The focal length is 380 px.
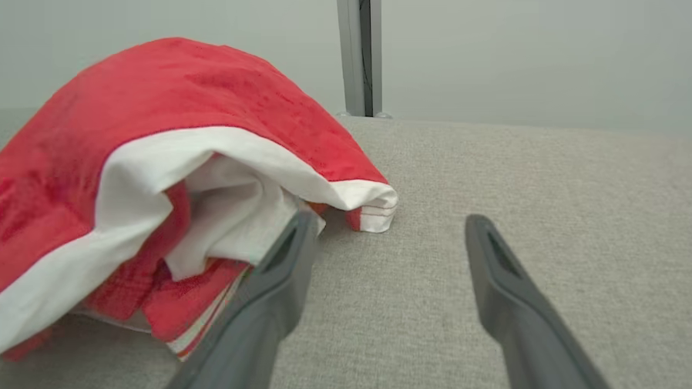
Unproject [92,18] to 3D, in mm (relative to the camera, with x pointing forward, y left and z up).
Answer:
(747, 469, 328)

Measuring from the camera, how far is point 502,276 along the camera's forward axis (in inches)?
3.13

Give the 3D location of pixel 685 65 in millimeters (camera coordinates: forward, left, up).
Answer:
(541, -557, 216)

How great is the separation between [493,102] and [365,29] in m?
0.263

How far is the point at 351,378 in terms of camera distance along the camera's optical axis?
6.46 inches

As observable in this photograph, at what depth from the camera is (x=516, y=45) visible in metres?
0.599

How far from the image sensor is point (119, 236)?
150 mm

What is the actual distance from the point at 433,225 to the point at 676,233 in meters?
0.162

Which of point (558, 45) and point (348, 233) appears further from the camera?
point (558, 45)

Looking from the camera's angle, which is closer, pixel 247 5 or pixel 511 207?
pixel 511 207

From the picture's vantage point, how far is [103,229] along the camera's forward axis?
0.151m

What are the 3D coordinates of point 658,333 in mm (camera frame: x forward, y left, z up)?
(162, -154, -69)

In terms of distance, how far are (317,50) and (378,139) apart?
39.0cm

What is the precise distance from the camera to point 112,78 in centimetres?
17.4

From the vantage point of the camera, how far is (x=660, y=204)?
243 millimetres

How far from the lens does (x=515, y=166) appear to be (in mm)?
299

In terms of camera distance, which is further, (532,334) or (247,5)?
(247,5)

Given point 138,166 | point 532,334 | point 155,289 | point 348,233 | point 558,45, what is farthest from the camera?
point 558,45

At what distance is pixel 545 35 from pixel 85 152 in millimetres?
651

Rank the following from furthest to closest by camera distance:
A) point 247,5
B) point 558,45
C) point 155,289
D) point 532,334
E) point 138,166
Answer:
point 247,5, point 558,45, point 155,289, point 138,166, point 532,334

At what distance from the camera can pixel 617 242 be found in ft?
0.705

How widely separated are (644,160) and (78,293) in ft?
1.316

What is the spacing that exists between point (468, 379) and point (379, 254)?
3.42 inches
